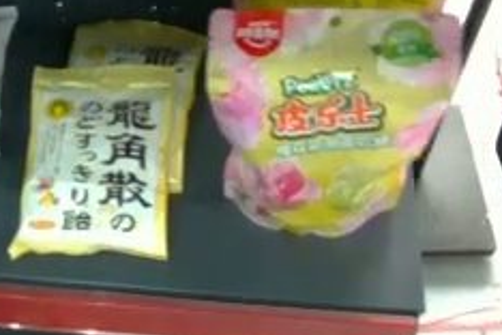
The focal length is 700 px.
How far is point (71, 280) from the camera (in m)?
0.586
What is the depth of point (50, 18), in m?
0.729
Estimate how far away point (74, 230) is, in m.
0.590
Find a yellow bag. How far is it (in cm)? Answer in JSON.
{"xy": [95, 187], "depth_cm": 61.0}
